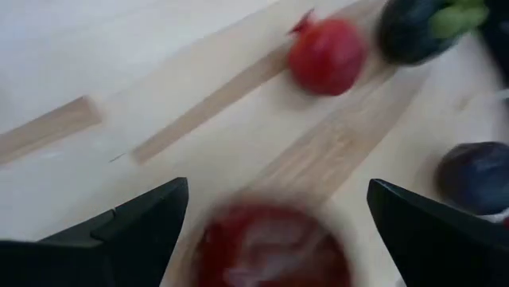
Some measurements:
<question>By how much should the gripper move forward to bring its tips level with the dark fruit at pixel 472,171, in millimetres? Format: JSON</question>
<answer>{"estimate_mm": 77}</answer>
